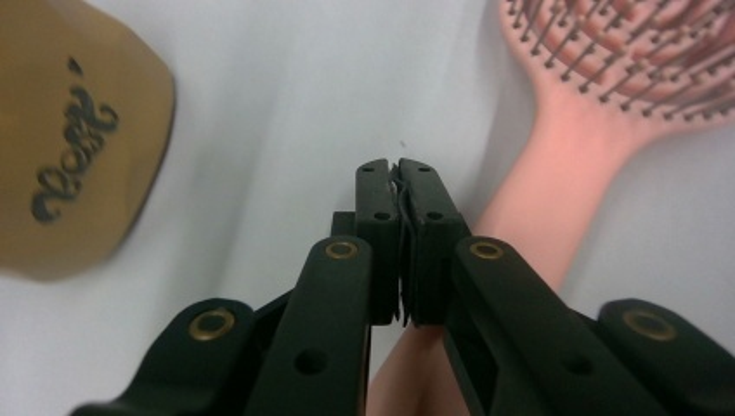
Out of the spot at (397, 65) and the spot at (567, 146), which one is the farther away? -> the spot at (397, 65)
So is the spot at (392, 238) further from the camera than 20 cm, would you say? -> no
What depth would a depth sensor at the camera report for the spot at (406, 383) in cm? -> 8.4 cm
